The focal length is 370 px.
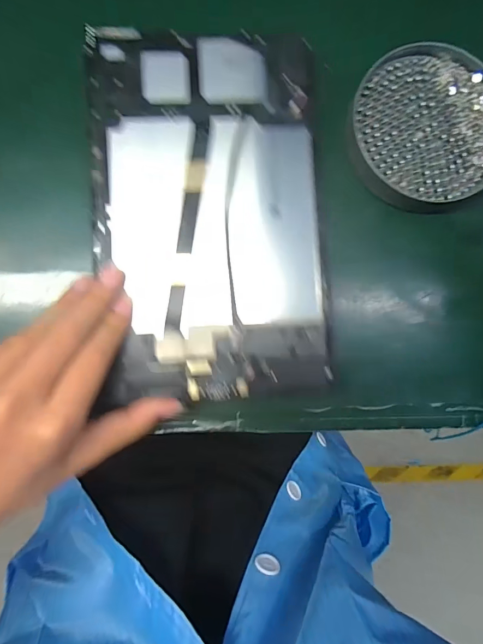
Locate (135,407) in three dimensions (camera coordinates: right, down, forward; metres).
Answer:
(-0.066, 0.053, 0.229)

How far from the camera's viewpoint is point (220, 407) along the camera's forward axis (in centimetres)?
26.1

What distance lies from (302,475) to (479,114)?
0.368 metres

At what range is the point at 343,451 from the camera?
1.806ft

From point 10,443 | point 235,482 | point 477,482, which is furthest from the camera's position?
point 477,482

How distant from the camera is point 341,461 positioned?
519 mm

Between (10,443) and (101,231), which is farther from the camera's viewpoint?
(101,231)

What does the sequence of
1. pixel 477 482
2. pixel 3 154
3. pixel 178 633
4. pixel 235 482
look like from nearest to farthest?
pixel 178 633
pixel 3 154
pixel 235 482
pixel 477 482

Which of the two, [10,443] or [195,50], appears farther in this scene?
[195,50]

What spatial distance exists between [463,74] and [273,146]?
0.158 metres

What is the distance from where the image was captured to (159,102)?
9.54 inches

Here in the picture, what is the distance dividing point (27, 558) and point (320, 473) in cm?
33.8

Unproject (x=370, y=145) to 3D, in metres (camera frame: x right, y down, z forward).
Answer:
(0.093, -0.127, 0.267)

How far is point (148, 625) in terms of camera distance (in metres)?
0.255

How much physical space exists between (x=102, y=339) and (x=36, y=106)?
7.41 inches

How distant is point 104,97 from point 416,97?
0.220m

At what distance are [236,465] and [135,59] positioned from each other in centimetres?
36.7

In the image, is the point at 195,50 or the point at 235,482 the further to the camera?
the point at 235,482

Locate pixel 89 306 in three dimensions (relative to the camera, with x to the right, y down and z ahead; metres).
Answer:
(-0.089, -0.009, 0.217)

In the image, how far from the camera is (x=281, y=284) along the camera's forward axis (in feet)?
0.802

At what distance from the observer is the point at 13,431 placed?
0.588ft

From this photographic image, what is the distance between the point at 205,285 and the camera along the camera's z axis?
0.241 m

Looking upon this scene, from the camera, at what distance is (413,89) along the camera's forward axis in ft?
0.890
